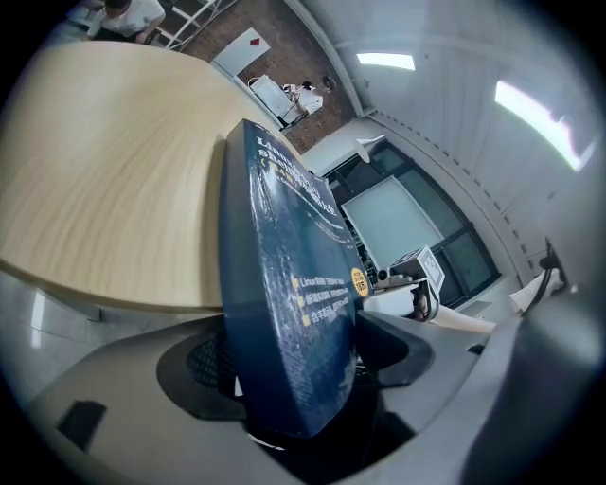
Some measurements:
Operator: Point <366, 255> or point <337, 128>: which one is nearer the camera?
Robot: point <366, 255>
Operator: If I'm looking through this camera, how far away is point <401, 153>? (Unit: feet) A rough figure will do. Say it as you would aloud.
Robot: eight feet
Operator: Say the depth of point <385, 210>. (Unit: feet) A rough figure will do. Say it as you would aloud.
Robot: eight feet
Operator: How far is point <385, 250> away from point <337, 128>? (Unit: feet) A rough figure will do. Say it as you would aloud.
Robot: eleven feet
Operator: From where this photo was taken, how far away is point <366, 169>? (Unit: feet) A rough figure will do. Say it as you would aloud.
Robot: nine feet
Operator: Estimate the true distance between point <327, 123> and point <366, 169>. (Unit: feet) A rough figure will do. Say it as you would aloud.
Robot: five feet
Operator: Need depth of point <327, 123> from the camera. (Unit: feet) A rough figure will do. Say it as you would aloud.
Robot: ten feet
